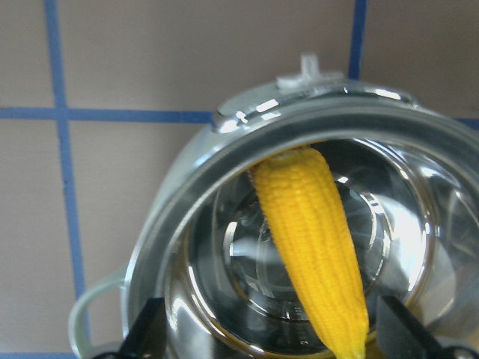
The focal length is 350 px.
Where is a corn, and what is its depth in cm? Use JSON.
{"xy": [298, 194], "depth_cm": 20.3}
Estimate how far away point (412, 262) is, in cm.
27.0
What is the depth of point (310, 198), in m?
0.205
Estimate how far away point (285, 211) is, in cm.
20.8
